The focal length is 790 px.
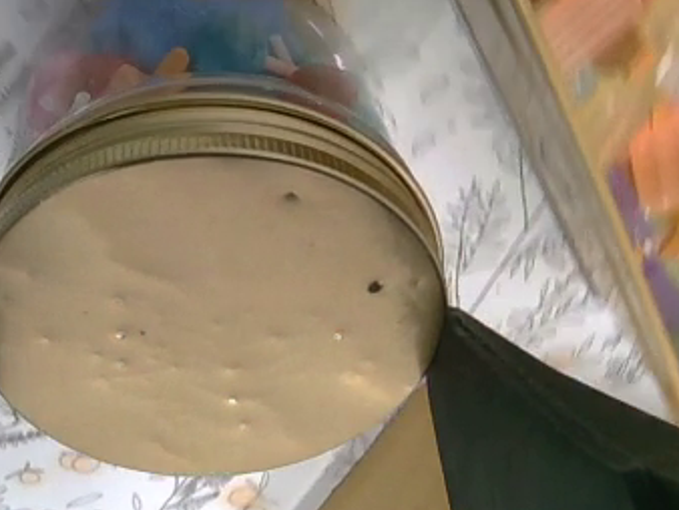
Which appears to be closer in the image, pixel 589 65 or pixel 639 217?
pixel 589 65

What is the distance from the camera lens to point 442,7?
0.18 meters

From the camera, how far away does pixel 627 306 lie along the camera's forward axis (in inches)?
7.14

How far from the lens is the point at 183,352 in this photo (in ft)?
0.44

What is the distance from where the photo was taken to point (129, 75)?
0.13m

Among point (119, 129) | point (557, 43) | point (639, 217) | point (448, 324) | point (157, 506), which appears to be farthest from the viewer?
point (157, 506)

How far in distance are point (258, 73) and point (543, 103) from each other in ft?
0.16

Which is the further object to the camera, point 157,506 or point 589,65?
point 157,506

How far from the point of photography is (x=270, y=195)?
116 mm

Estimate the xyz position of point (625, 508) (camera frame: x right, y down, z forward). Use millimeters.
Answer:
(27, 25, 82)

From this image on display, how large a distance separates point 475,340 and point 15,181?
0.253 ft

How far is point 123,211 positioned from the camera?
114 millimetres

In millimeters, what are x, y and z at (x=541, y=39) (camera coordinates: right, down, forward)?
(30, -33, 125)

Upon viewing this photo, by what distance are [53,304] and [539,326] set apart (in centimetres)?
16.9

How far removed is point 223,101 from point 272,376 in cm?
5.1

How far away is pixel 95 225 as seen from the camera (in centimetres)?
11.5

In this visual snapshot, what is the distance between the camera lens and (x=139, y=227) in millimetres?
117

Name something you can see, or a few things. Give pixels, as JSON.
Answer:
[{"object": "glass jar", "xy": [209, 296]}]
